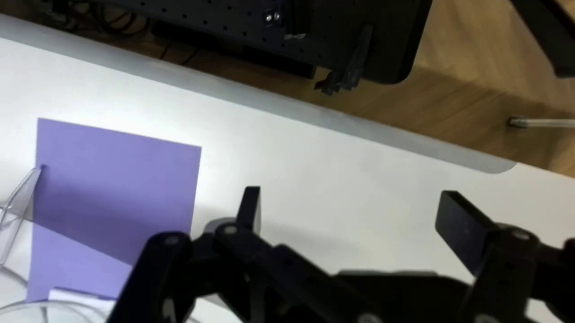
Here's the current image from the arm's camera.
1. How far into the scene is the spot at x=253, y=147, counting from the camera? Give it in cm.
That's 56.2 cm.
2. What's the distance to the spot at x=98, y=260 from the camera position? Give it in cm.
That's 57.8 cm.
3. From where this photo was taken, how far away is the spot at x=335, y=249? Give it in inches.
Close to 24.1 in.
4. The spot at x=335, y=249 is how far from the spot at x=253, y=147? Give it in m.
They're about 0.243 m apart.
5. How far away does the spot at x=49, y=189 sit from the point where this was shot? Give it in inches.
Roughly 21.5 in from the viewpoint.
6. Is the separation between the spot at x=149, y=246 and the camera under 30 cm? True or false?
True
